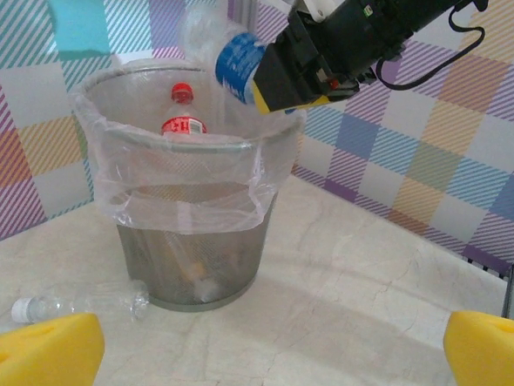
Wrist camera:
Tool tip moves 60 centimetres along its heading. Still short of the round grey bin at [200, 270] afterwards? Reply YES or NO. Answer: NO
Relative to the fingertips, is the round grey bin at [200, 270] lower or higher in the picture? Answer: higher
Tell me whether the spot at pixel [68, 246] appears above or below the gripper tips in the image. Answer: above
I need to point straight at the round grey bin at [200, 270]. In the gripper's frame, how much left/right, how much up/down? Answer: left by 9.0 centimetres; down by 20.2 centimetres
